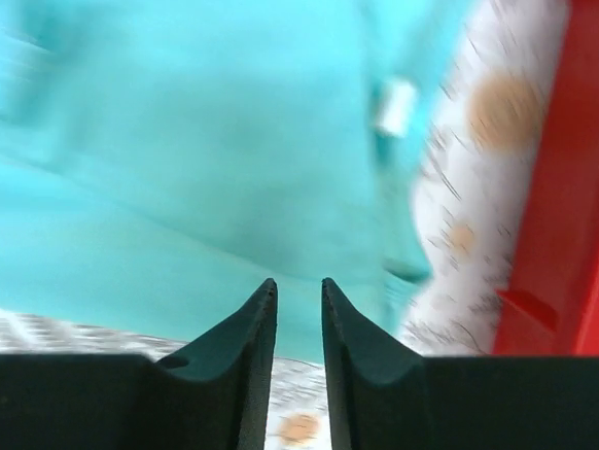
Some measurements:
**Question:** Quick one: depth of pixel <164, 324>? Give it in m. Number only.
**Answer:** 0.218

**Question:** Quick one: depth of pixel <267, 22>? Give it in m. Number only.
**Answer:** 0.188

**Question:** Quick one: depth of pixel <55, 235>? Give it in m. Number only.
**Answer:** 0.203

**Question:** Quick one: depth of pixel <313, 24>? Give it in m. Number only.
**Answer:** 0.190

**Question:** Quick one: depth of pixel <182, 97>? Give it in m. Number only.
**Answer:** 0.193

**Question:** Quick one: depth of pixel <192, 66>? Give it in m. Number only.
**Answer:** 0.190

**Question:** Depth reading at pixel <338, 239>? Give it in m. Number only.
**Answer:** 0.215

